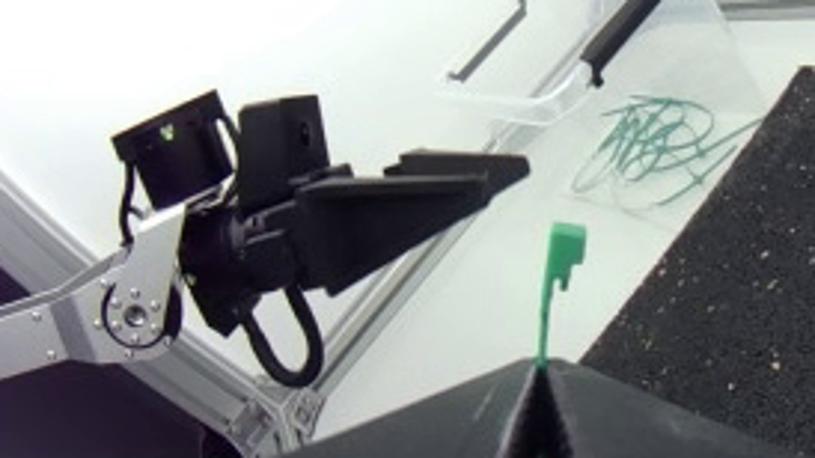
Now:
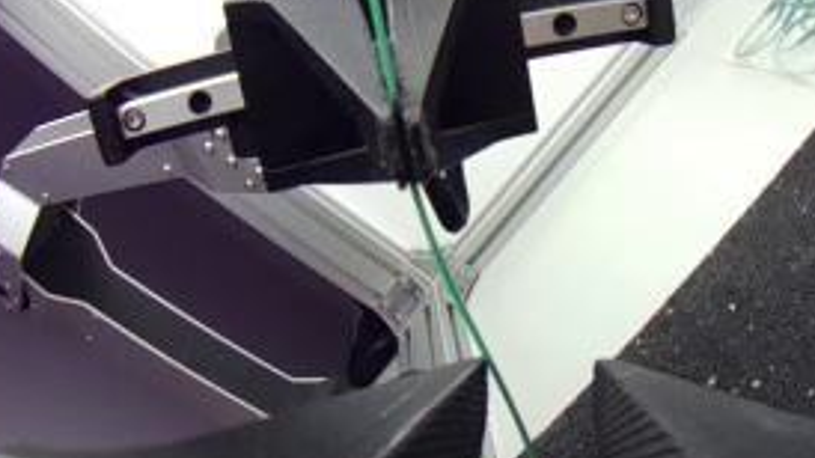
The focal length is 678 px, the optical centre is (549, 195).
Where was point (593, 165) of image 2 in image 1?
[434, 294]
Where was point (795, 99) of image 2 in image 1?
[633, 235]
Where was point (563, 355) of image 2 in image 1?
out of view
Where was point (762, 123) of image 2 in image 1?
[603, 258]
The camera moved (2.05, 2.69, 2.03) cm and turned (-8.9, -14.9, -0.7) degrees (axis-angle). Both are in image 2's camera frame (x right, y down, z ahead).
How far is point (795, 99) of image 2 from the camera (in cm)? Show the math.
In image 1: (633, 235)
Lens distortion: too large to triangulate
Depth by eye ≈ 52.5 cm
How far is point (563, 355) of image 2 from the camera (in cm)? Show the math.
In image 1: out of view, so can't triangulate
Depth by eye ≈ 57.2 cm
